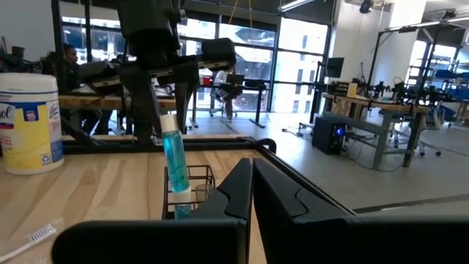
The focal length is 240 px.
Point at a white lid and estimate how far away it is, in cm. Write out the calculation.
Pixel: (28, 83)
Opposite edges: (28, 93), (29, 73)
Span in the image = sqrt((29 - 28)^2 + (93 - 73)^2) = 20 px
Physical span: about 4.2 cm
Distance from the camera = focal length * physical span / span in the image = 240 * 4.2 / 20 = 50.4 cm
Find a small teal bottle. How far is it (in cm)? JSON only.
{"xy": [174, 158], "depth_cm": 28.1}
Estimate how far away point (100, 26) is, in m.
3.563
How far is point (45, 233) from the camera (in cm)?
35.3
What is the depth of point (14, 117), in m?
0.482
